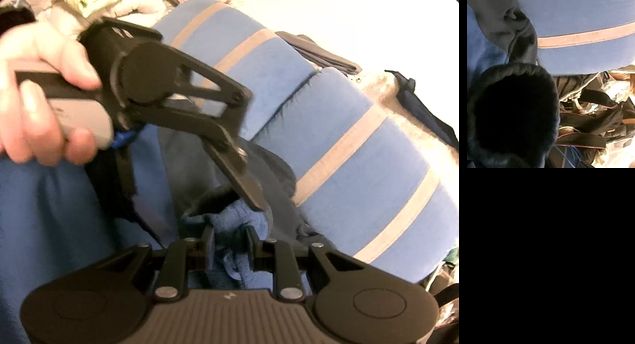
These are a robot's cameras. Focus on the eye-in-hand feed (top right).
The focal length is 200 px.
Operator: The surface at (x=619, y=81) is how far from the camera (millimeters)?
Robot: 691
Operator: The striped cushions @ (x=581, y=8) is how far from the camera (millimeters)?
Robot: 411
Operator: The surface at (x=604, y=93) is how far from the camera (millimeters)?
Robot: 667
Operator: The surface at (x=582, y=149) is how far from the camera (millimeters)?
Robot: 671
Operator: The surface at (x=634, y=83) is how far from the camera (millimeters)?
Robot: 943
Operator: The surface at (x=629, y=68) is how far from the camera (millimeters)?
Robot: 791
